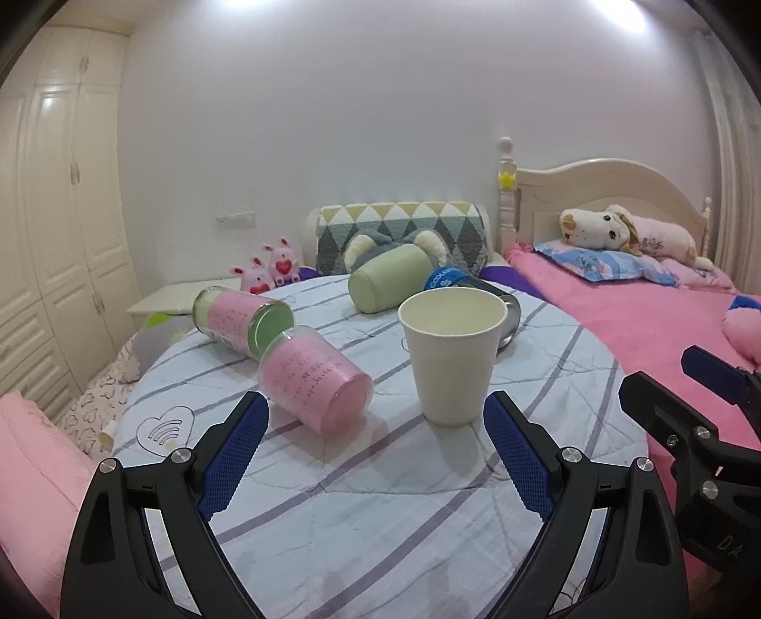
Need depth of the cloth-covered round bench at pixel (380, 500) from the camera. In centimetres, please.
Roughly 14.9 cm.
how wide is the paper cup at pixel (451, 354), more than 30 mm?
Yes.
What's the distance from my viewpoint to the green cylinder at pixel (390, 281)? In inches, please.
Roughly 14.8 in.
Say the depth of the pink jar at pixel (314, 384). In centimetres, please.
Roughly 18.5 cm.
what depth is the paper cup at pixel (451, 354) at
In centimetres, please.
Roughly 16.8 cm.
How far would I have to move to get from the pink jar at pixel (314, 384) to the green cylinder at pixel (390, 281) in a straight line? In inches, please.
Roughly 8.5 in.
